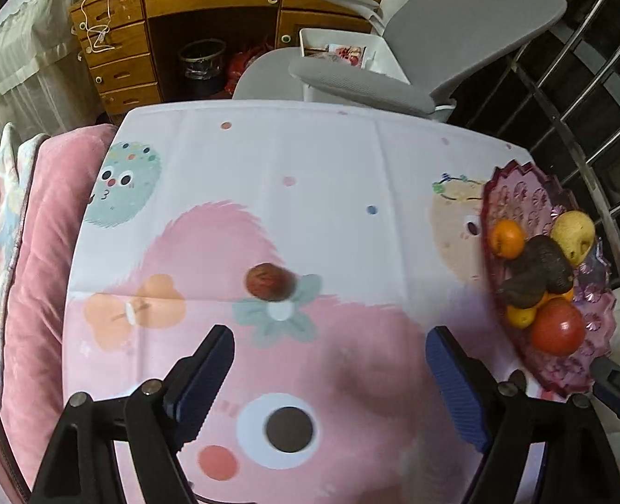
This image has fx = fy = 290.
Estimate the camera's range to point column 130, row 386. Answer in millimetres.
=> 194 mm
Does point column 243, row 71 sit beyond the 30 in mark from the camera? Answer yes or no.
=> yes
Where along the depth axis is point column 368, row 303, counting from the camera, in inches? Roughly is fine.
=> 10 in
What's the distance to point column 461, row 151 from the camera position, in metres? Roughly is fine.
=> 0.35 m
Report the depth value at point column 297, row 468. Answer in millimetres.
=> 187 mm
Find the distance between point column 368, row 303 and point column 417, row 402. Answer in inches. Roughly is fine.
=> 4 in
